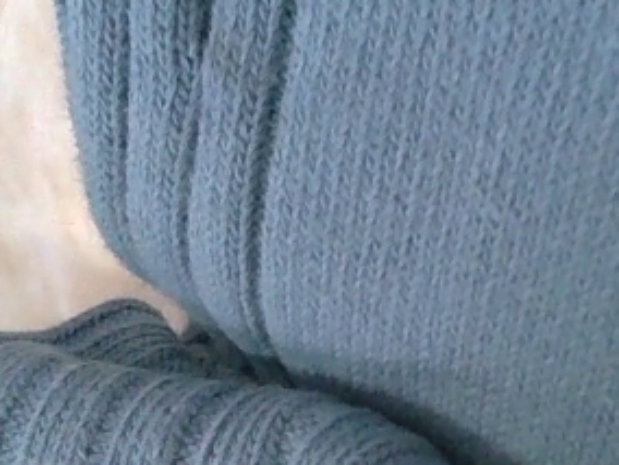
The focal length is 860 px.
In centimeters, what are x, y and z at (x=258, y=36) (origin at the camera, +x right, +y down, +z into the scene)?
(-0.5, -1.9, 8.6)

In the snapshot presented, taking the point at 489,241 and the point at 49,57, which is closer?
the point at 489,241

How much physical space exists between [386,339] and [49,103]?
10.0cm

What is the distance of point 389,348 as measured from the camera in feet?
0.279

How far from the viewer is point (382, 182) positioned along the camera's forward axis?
0.080 metres

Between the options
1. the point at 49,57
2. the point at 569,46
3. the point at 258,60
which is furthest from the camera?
the point at 49,57

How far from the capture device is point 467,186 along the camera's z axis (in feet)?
0.246

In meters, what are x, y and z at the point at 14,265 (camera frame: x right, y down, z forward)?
(-0.067, 0.008, 0.203)

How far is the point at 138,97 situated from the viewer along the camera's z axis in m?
0.096

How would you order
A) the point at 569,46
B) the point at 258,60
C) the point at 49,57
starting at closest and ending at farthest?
the point at 569,46 → the point at 258,60 → the point at 49,57

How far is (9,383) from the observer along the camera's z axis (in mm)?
101

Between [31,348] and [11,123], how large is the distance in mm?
83

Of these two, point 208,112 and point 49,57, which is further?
point 49,57

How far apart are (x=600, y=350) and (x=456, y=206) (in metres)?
0.018

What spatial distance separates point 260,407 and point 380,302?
1.7 centimetres

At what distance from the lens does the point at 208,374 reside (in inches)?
4.38

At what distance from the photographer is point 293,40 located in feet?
0.275

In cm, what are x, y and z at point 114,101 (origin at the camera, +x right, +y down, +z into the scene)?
(-2.1, -1.4, 9.8)

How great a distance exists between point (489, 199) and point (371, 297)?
1.7 centimetres

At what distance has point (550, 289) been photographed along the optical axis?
0.234 feet

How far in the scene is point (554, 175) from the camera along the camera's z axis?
0.069 metres
